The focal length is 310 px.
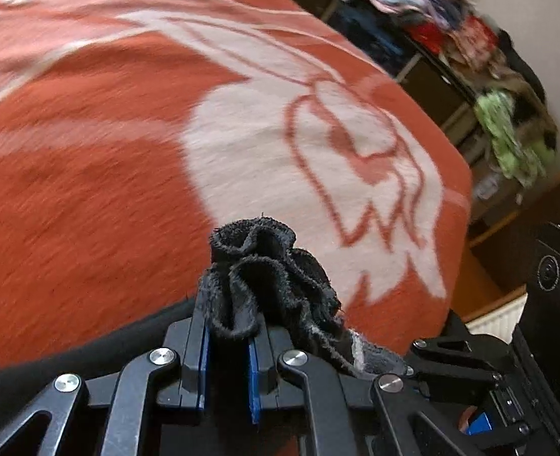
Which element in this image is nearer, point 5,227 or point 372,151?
point 5,227

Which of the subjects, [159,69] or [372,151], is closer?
[159,69]

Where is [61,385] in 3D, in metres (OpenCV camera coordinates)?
(-0.052, 0.041, 0.056)

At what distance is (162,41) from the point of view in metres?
0.408

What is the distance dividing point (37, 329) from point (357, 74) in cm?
77.8

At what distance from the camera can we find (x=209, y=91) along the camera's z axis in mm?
388

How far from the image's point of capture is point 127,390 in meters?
0.060

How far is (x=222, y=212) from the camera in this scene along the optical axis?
0.285 m

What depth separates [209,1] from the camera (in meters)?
0.589

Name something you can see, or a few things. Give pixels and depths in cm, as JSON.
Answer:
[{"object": "bed", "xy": [58, 189], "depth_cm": 22.1}]

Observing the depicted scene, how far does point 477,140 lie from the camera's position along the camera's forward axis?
4.967 ft

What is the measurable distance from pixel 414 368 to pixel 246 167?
26.5 cm

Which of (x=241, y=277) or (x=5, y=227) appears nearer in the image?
(x=241, y=277)

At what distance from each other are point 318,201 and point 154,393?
0.314 meters

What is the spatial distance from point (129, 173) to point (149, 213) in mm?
50

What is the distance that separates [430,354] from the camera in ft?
0.474

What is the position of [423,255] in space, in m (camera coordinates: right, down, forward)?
(0.209, 0.040, 0.416)

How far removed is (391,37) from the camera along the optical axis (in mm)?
1492
